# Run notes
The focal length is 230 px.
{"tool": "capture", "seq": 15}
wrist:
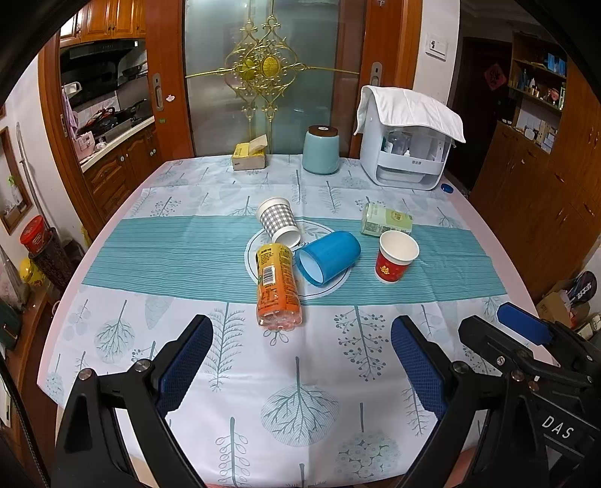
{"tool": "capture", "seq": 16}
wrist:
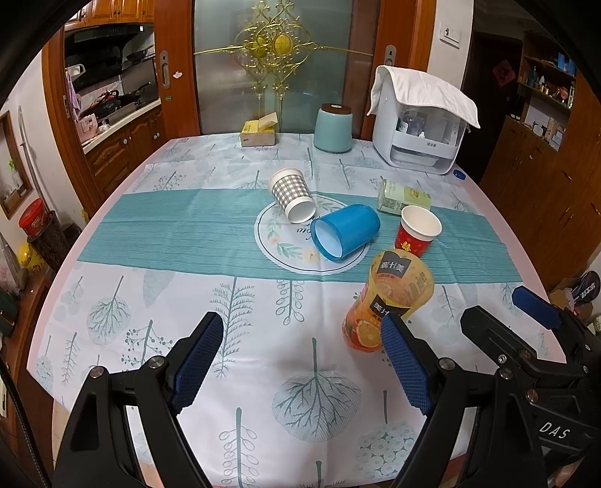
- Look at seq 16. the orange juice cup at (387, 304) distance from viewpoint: 18 centimeters
